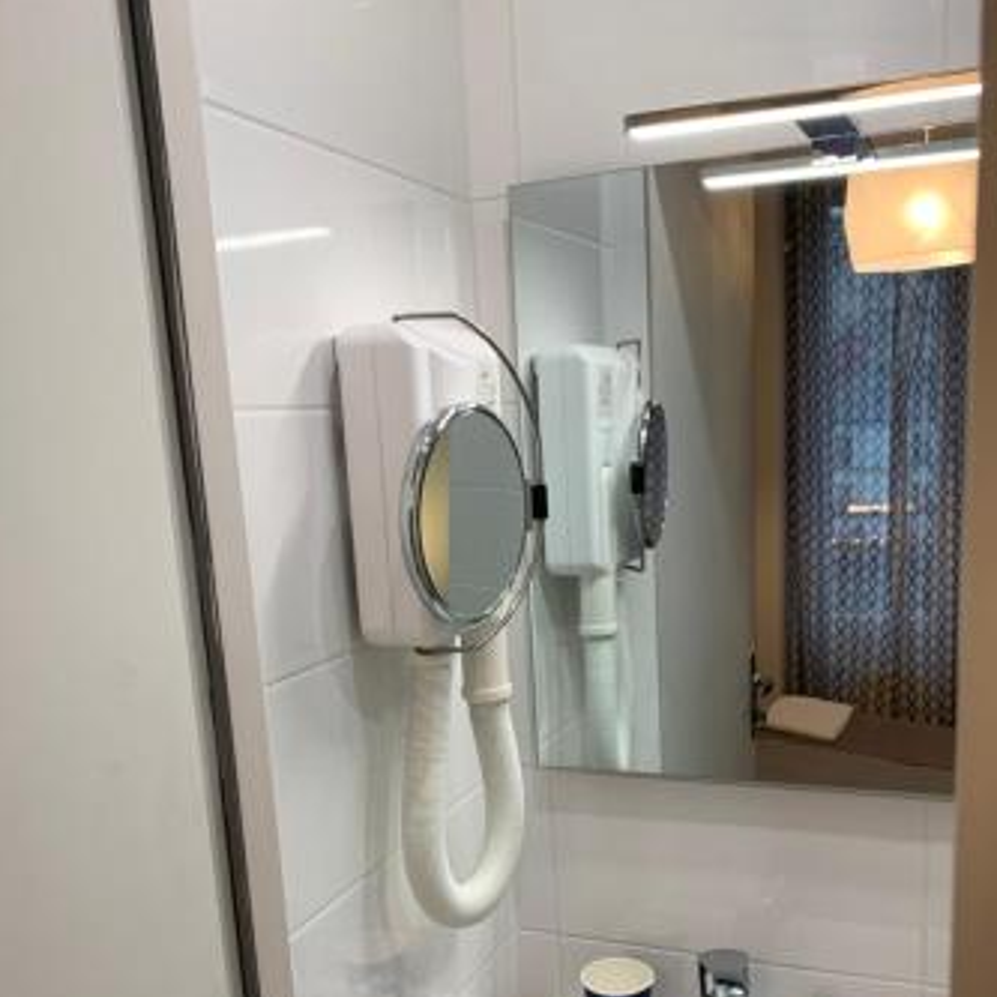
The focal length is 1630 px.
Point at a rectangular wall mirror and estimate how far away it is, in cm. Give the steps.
Location: (749, 459)
Edge pixels: (744, 776), (779, 130)
Apparent size = √((779 − 744)² + (776 − 130)²) = 647 px
Physical size ≈ 58.0 cm
Distance from the camera = focal length × physical size / apparent size = 1630 × 58.0 / 647 = 146.1 cm
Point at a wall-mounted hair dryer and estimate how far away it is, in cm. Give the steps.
Location: (444, 576)
Edge pixels: (420, 318), (468, 923)
Apparent size = √((468 − 420)² + (923 − 318)²) = 607 px
Physical size ≈ 48.4 cm
Distance from the camera = focal length × physical size / apparent size = 1630 × 48.4 / 607 = 130.0 cm
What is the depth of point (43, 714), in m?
1.021
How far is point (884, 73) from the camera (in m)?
1.338
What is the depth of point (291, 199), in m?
1.222
